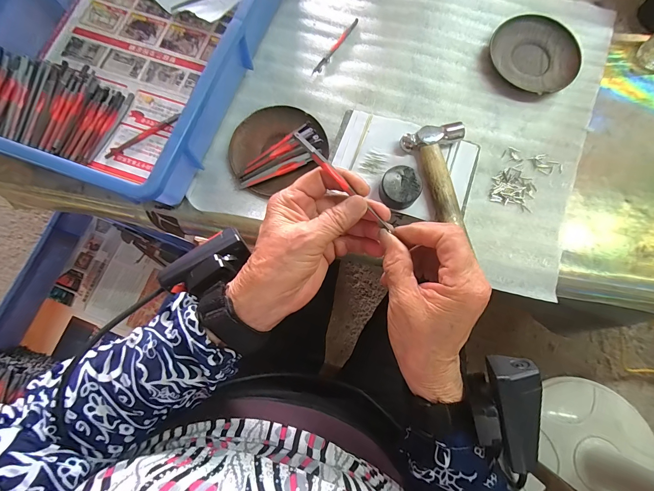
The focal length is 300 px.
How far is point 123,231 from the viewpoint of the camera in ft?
2.098

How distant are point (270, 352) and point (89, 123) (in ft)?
1.193

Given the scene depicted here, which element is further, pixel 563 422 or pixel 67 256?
pixel 563 422

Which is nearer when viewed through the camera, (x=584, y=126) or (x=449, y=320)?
(x=449, y=320)

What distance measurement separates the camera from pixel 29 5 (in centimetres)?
36.1

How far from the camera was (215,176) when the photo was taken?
355 millimetres

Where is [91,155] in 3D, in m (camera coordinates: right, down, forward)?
(-0.285, -0.109, 0.369)

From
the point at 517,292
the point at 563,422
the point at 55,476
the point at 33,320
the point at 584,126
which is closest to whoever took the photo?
the point at 55,476

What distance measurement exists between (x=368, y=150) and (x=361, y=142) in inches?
0.47

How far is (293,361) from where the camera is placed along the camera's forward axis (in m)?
0.424

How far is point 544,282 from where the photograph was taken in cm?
34.4

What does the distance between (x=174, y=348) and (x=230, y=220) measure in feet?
0.603

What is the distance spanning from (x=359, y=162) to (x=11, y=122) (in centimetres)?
40.4

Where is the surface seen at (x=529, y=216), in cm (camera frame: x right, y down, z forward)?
(24.0, -3.4, 36.2)

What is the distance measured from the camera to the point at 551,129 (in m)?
0.387

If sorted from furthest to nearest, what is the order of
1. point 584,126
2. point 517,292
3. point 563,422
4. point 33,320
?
point 563,422 → point 33,320 → point 584,126 → point 517,292

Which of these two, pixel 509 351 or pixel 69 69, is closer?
pixel 69 69

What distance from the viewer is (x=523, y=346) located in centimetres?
86.9

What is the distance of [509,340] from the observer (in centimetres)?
86.9

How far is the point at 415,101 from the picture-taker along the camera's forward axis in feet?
1.285

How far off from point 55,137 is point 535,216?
0.574m

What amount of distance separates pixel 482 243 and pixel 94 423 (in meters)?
0.394

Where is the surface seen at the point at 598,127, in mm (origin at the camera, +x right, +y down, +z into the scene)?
(349, -151, 392)
